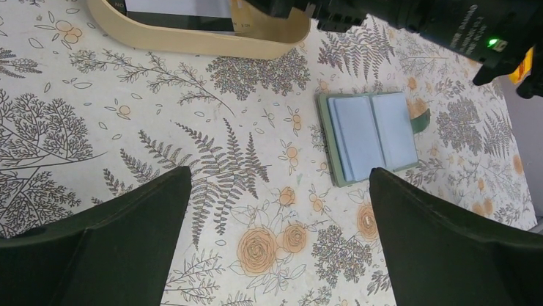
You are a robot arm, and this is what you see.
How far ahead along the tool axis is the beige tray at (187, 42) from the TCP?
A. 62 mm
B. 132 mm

B

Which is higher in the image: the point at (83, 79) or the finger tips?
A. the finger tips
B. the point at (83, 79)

B

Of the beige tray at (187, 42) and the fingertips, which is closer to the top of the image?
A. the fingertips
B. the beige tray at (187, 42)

B

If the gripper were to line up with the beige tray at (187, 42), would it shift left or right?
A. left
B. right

A

